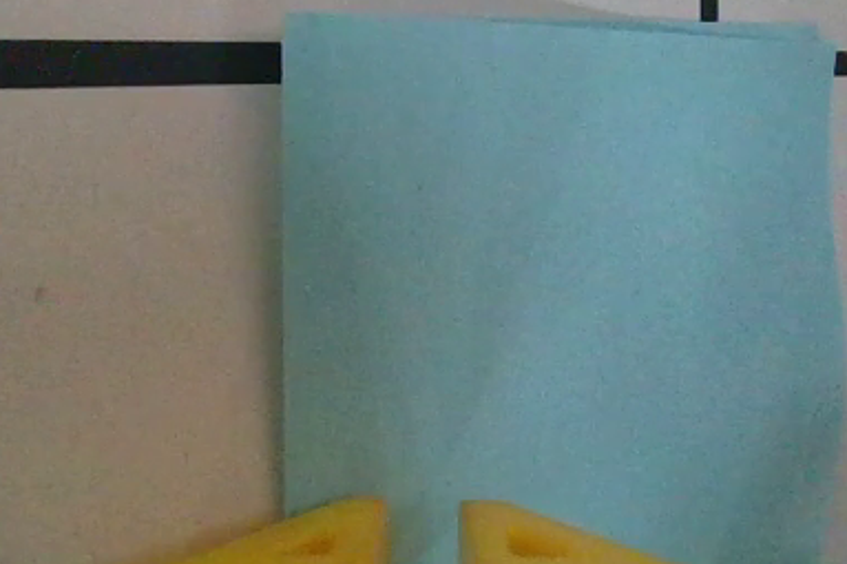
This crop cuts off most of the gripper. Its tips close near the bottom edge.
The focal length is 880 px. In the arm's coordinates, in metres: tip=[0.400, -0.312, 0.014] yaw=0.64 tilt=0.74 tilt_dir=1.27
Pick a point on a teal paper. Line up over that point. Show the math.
Teal paper: at (565, 299)
Going straight down, the gripper lands at: (399, 529)
Error right in the picture ~ 0.025 m
Error up in the picture ~ 0.024 m
Picture right, in the arm's axes = (cos(yaw), sin(yaw)) = (cos(0.64), sin(0.64)) = (0.802, 0.597)
Picture up, in the arm's axes = (-sin(yaw), cos(yaw)) = (-0.597, 0.802)
Move = error right * picture right + error up * picture up = 0.025 * (0.802, 0.597) + 0.024 * (-0.597, 0.802) = (0.006, 0.034) m
New position = tip + move = (0.400, -0.312) + (0.006, 0.034) = (0.406, -0.278) m
Length of the move = sqrt(0.006**2 + 0.034**2) = 0.035 m
Lined up to begin with (within 0.02 m)? 0.035 >= 0.02, so no
